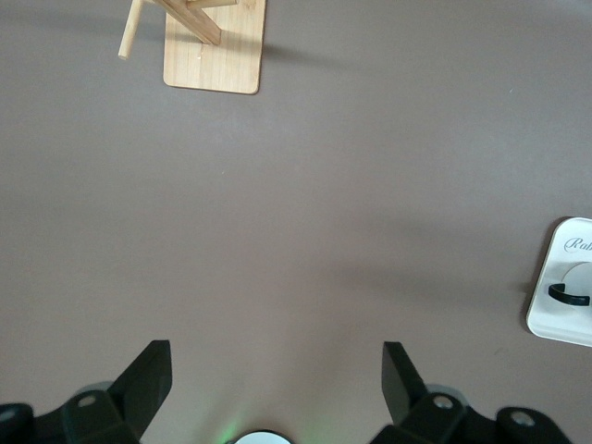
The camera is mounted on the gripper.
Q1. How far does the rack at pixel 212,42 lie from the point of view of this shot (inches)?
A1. ~22.3 inches

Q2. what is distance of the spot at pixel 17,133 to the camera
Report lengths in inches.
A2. ~25.1 inches

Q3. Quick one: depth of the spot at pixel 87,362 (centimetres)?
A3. ~71.3 centimetres

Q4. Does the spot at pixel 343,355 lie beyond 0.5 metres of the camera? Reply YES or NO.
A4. YES

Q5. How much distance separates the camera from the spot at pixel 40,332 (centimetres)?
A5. ~70.8 centimetres

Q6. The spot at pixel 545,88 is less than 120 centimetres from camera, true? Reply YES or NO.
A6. YES

